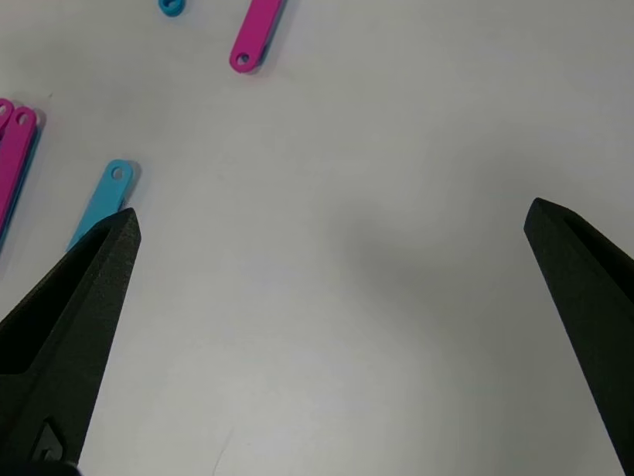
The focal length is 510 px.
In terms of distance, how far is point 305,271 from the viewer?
0.324 metres

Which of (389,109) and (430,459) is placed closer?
(430,459)

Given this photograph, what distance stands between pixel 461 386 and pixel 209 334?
159mm

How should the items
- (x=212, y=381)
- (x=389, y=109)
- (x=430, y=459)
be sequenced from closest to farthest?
(x=430, y=459) → (x=212, y=381) → (x=389, y=109)

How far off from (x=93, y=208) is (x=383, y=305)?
20.4cm

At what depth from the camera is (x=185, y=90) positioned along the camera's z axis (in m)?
0.357

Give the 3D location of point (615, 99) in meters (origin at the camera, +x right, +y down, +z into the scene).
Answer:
(0.188, -0.087, 0.324)

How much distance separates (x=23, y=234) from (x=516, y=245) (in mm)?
336

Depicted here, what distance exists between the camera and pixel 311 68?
350 millimetres

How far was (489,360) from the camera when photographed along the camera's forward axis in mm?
302

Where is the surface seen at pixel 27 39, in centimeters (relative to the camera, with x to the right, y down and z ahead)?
(-22.6, -15.5, 38.1)

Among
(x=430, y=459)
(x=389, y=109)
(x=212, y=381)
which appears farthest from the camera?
(x=389, y=109)

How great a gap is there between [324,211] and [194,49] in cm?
15.6

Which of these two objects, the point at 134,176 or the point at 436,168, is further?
the point at 134,176

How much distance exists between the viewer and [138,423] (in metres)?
0.317

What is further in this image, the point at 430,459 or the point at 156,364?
the point at 156,364

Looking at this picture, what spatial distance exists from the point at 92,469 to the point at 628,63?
0.430 meters

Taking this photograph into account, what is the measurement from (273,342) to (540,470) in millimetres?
170

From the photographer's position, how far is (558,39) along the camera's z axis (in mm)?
335

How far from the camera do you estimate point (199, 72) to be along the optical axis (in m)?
0.359

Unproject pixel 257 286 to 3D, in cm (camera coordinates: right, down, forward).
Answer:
(-3.9, 3.2, 32.5)

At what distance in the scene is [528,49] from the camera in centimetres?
33.6

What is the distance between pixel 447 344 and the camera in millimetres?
306
